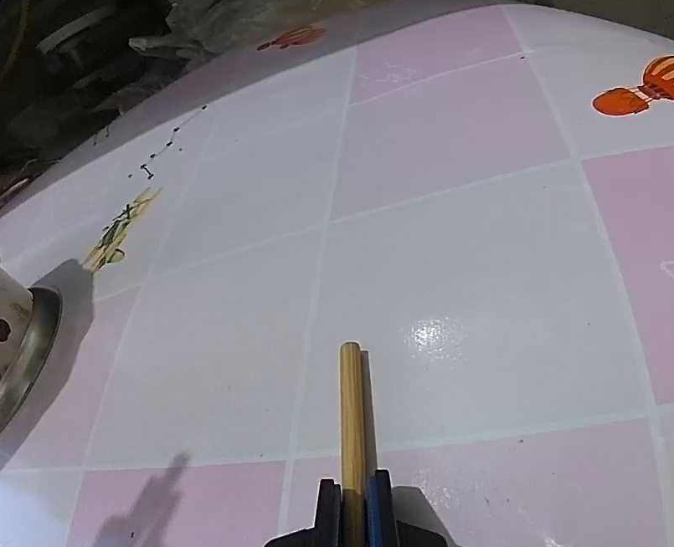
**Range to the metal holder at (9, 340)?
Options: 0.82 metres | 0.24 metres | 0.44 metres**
0.24 metres

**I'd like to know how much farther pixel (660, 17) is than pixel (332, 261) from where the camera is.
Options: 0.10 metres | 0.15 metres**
0.10 metres

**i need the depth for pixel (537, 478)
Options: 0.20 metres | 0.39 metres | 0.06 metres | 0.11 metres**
0.11 metres

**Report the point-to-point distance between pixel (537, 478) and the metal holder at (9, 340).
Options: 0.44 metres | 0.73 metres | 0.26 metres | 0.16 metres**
0.26 metres

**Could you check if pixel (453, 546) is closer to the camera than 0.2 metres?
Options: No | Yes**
Yes

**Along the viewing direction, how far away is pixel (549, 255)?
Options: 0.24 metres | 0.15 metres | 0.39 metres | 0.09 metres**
0.15 metres

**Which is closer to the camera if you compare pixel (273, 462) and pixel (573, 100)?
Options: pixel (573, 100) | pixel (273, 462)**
pixel (273, 462)

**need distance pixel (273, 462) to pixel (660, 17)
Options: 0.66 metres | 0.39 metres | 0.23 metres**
0.39 metres

